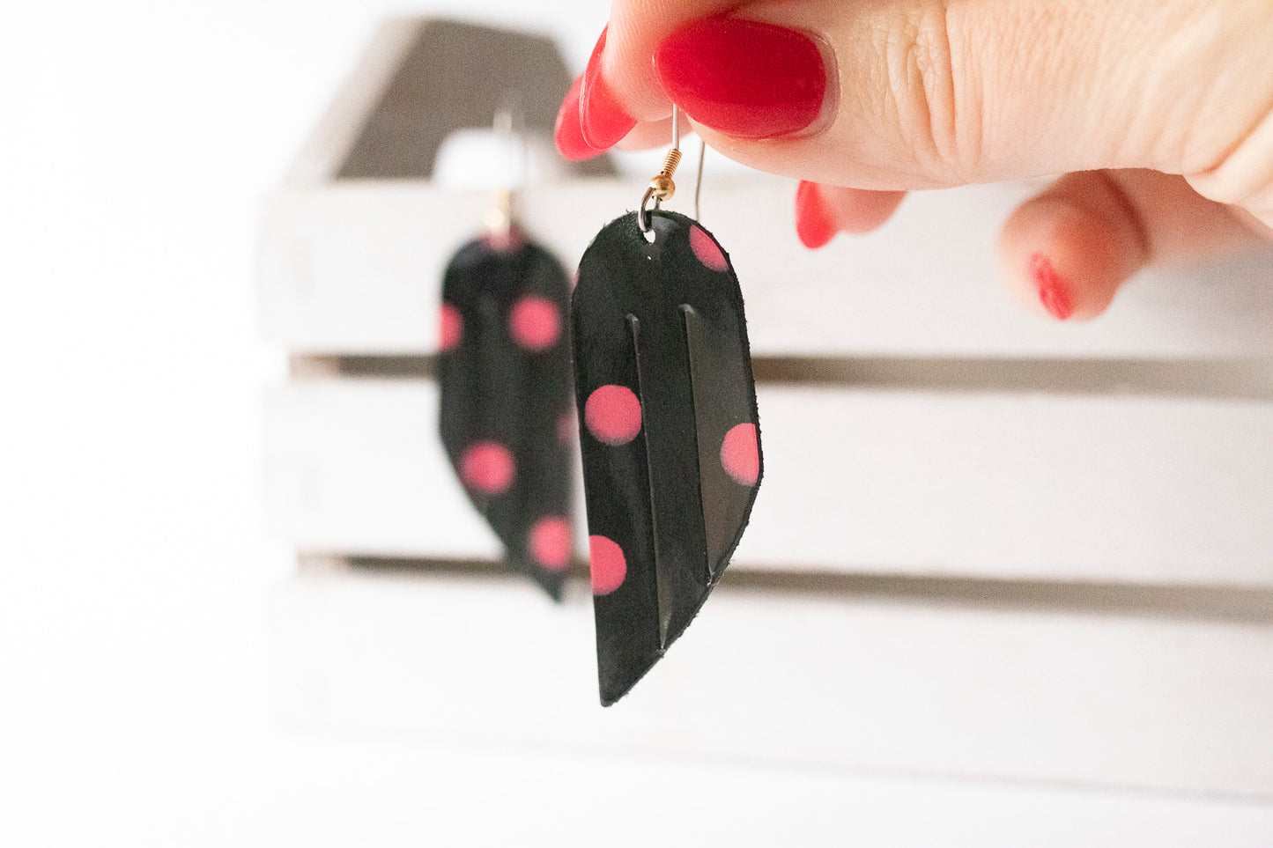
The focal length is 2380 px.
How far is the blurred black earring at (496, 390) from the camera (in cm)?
36.8
